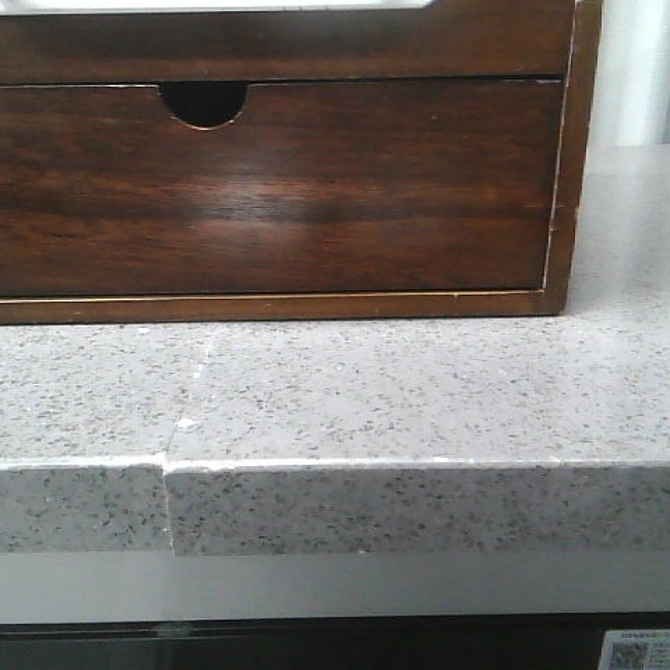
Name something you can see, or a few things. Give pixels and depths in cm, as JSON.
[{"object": "dark wooden drawer cabinet", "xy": [436, 159], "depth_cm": 31.9}, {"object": "lower wooden drawer", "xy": [98, 190], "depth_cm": 32.2}]
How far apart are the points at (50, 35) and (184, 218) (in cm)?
9.5
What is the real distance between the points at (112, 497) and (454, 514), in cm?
12.2
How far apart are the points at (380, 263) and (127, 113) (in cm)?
13.5
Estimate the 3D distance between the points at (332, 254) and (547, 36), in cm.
13.6
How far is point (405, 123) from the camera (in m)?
0.313
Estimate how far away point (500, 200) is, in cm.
32.5
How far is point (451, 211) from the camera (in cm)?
32.8
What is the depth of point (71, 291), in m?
0.340
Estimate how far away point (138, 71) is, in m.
0.304
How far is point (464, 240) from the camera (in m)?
0.333
